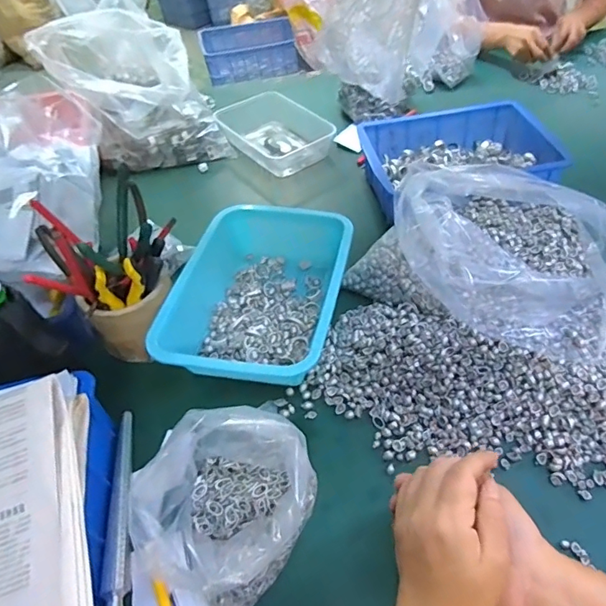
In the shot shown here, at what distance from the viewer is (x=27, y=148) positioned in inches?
23.03

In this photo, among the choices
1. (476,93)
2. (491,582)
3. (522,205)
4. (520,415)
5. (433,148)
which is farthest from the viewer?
(476,93)

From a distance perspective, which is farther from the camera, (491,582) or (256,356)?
(256,356)

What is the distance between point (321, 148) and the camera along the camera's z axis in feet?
2.790

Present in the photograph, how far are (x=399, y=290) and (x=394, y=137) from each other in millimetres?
334

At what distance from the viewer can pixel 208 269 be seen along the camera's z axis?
0.611 meters

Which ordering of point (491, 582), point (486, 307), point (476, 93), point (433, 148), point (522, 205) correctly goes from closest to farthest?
point (491, 582)
point (486, 307)
point (522, 205)
point (433, 148)
point (476, 93)

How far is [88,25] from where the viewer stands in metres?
0.801

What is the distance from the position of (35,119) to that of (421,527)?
2.035 feet

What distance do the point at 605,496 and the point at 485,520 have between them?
204 mm

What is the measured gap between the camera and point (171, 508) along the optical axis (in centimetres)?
43.1

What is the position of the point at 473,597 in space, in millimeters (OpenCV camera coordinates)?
(107, 183, 270)

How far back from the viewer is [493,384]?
476mm

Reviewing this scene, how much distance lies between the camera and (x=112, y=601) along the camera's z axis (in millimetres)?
414

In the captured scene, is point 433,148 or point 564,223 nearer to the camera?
point 564,223

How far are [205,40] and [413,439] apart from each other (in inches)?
95.50

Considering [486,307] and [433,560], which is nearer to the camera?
[433,560]

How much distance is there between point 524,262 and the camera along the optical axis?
1.684ft

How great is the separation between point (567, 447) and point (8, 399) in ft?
1.675

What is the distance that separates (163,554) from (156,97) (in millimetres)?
691

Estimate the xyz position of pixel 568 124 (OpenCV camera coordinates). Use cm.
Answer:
(53.0, -35.6, 85.0)

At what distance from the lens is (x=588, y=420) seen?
0.437m

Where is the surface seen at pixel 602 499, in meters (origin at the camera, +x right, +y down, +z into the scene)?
(0.287, 0.188, 0.401)
